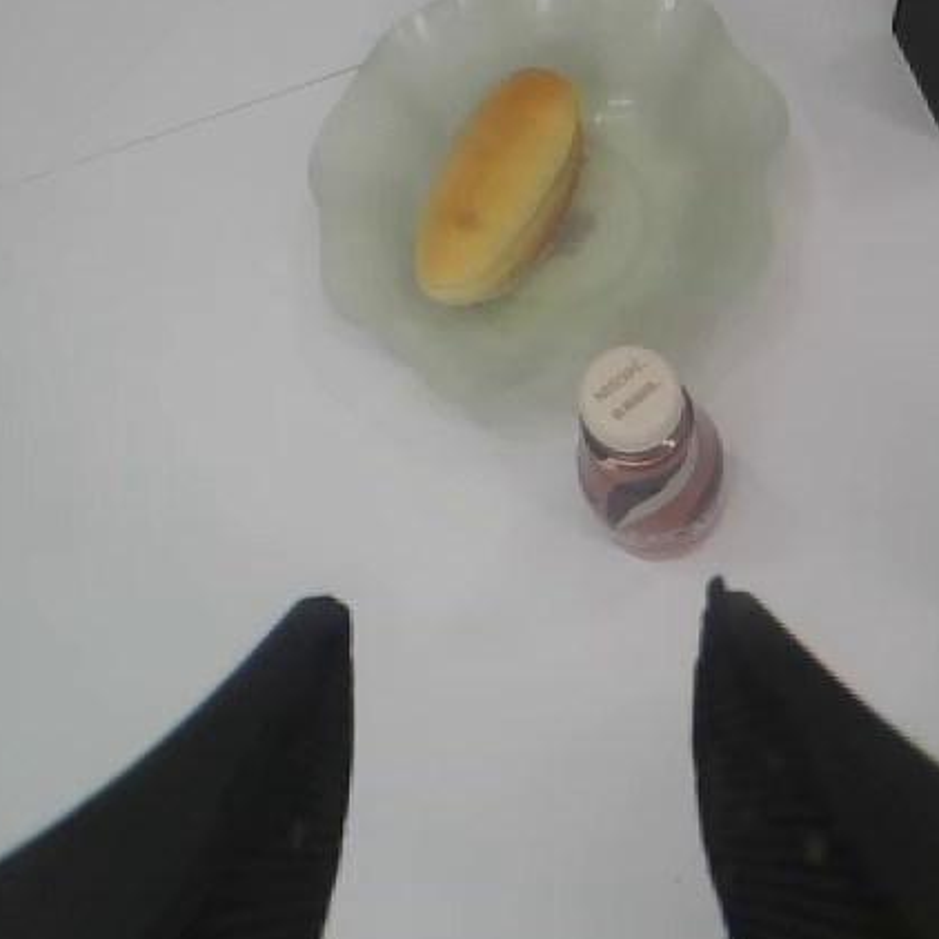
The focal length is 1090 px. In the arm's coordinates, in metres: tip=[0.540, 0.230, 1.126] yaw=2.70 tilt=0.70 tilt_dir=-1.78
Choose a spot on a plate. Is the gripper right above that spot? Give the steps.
Plate: at (681, 114)
Going straight down, the gripper lands at: (672, 725)
Gap right in the image ≈ 0.016 m
Gap up in the image ≈ 0.278 m
Image right, in the arm's axes = (cos(yaw), sin(yaw)) = (cos(2.70), sin(2.70)) = (-0.904, 0.427)
Image up, in the arm's axes = (-sin(yaw), cos(yaw)) = (-0.427, -0.904)
Move = gap right × image right + gap up × image up = 0.016 × (-0.904, 0.427) + 0.278 × (-0.427, -0.904) = (-0.133, -0.244) m
Target = tip + move = (0.540, 0.230) + (-0.133, -0.244) = (0.407, -0.014) m
Distance to move = √((-0.133)² + (-0.244)²) = 0.278 m
Lined up (within 0.02 m)? 0.278 ≥ 0.02, so no
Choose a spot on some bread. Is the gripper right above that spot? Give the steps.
Bread: at (503, 188)
Going straight down, the gripper lands at: (672, 725)
Gap right in the image ≈ -0.063 m
Gap up in the image ≈ 0.224 m
Image right, in the arm's axes = (cos(yaw), sin(yaw)) = (cos(2.70), sin(2.70)) = (-0.904, 0.427)
Image up, in the arm's axes = (-sin(yaw), cos(yaw)) = (-0.427, -0.904)
Move = gap right × image right + gap up × image up = -0.063 × (-0.904, 0.427) + 0.224 × (-0.427, -0.904) = (-0.039, -0.229) m
Target = tip + move = (0.540, 0.230) + (-0.039, -0.229) = (0.501, 0.001) m
Distance to move = √((-0.039)² + (-0.229)²) = 0.232 m
Lined up (within 0.02 m)? 0.232 ≥ 0.02, so no
